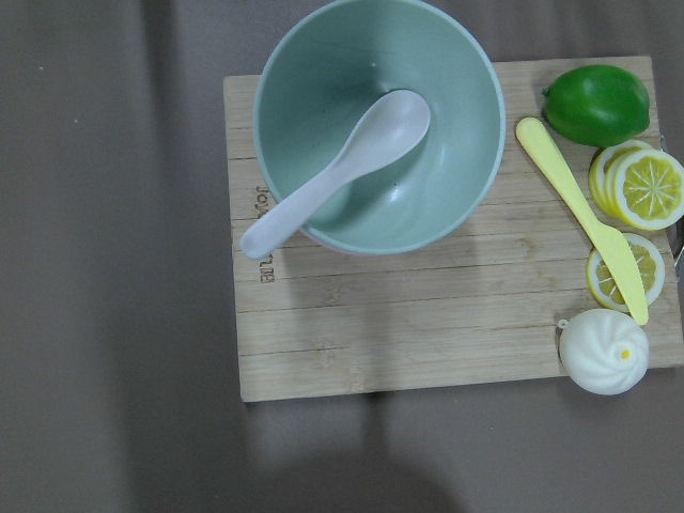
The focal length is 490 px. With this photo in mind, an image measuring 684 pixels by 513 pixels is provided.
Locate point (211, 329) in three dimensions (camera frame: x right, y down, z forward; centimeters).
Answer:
(-9.7, 5.5, 36.3)

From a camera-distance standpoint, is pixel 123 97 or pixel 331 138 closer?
pixel 331 138

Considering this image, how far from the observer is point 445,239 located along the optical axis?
1.190 feet

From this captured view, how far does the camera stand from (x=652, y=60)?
1.279 feet

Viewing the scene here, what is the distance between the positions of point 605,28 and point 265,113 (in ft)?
0.98

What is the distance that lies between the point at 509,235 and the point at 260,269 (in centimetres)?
18.4

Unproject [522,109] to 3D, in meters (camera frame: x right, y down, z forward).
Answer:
(0.135, -0.110, 0.372)

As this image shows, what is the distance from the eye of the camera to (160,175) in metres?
0.37

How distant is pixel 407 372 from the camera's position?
35.6 centimetres

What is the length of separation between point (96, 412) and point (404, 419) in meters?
0.22

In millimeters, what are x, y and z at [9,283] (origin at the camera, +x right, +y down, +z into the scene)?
(-245, 21, 361)

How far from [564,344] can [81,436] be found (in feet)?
1.15

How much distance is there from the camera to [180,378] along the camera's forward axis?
360 millimetres

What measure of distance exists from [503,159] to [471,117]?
9.7 centimetres

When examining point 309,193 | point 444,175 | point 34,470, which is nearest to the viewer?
point 309,193

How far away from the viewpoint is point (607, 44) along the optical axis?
0.39 m

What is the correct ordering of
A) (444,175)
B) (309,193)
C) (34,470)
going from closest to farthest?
(309,193), (444,175), (34,470)

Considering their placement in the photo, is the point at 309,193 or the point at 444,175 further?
the point at 444,175

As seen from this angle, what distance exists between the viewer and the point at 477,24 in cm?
38.7

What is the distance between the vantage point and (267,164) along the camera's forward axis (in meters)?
0.26

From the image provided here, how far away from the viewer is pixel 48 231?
0.36 metres

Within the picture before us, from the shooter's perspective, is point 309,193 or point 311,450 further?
point 311,450

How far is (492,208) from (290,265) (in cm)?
15.4
